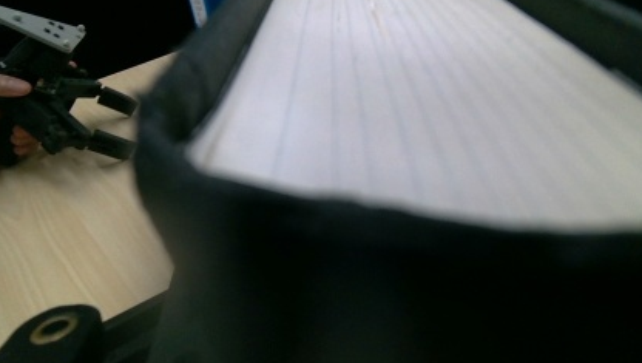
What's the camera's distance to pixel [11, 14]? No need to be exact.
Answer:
293 millimetres
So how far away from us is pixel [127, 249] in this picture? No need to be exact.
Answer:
270 millimetres
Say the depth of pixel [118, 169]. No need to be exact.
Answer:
347 millimetres
